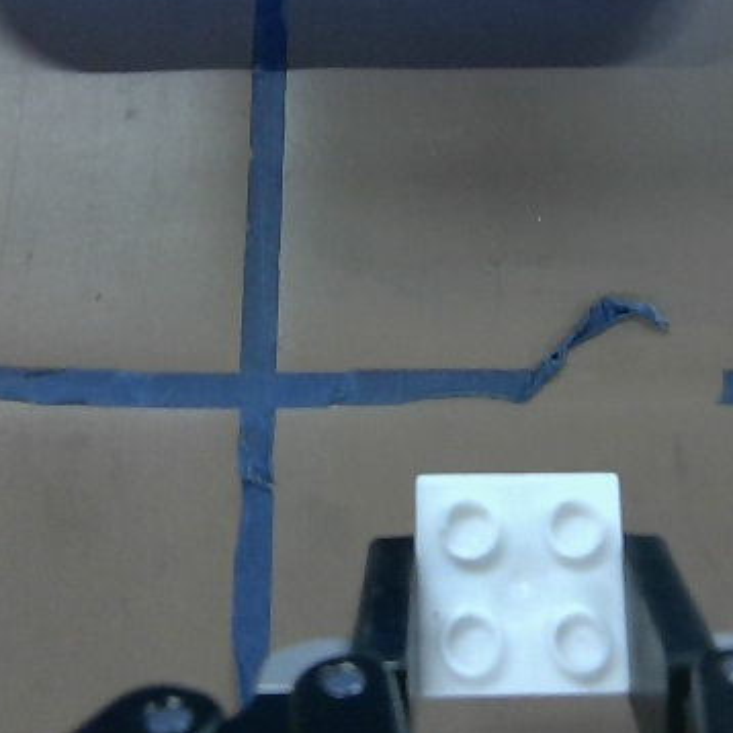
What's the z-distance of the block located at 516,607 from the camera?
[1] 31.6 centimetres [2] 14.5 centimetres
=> 2
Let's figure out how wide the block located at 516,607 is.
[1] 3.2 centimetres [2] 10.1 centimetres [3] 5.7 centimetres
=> 1
